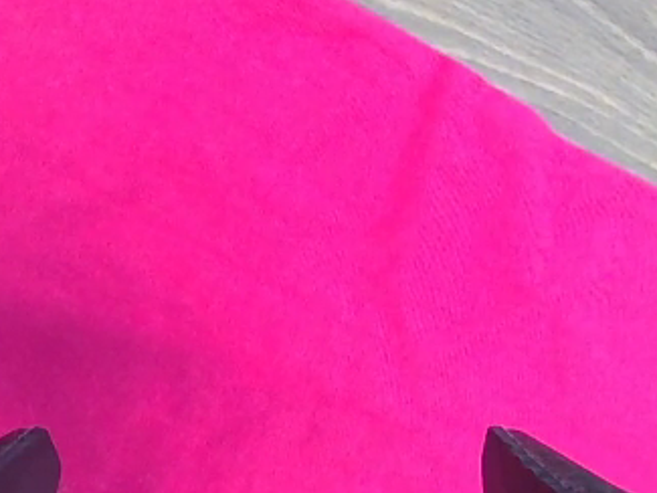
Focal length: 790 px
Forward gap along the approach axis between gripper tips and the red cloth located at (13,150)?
approximately 3.2 inches

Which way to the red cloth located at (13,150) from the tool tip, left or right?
left

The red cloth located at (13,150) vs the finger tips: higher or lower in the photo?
higher

